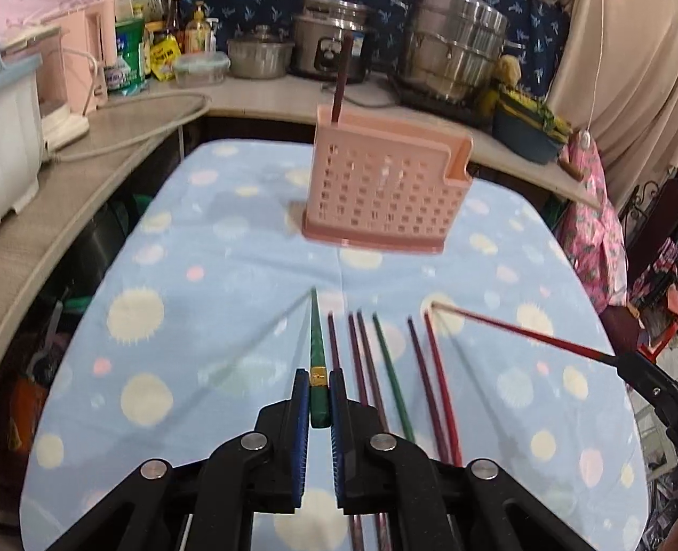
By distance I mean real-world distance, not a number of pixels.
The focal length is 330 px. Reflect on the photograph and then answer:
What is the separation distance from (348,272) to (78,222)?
1.009 feet

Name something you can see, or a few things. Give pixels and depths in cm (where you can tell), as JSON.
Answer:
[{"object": "green chopstick", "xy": [317, 341]}, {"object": "cloth", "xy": [222, 266], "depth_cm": 33.5}, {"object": "pink holder", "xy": [385, 192], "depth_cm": 34.5}]

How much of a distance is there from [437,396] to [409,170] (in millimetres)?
224

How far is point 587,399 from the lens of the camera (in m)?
0.293

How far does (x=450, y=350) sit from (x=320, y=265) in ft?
0.543

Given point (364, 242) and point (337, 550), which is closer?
point (337, 550)

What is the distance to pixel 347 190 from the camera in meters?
0.345

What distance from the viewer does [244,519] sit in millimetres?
47

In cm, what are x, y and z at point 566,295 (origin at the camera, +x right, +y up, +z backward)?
(35.2, -2.5, -41.7)

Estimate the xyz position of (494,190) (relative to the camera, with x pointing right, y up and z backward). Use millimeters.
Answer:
(320, 176, -605)

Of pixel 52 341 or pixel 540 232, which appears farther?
pixel 540 232

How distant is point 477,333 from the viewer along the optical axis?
1.096ft

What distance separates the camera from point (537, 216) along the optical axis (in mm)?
578

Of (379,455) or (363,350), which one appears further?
(363,350)

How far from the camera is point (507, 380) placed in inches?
11.75

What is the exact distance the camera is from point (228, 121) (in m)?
0.637

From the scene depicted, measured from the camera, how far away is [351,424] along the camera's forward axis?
0.271ft

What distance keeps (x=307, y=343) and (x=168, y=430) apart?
145mm
